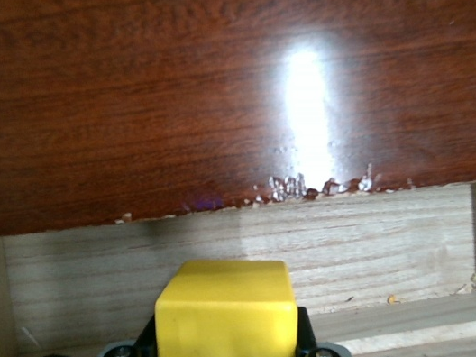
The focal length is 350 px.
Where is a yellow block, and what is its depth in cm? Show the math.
Position in the image: (225, 314)
Endpoints: (157, 337), (296, 337)
Apparent span = 296 - 157 = 139 px
Actual span ≈ 4.9 cm
Distance from the camera = focal length * actual span / apparent span = 350 * 4.9 / 139 = 12.3 cm
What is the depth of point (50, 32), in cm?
12.1
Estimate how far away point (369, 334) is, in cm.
19.3
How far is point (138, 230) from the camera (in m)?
0.21
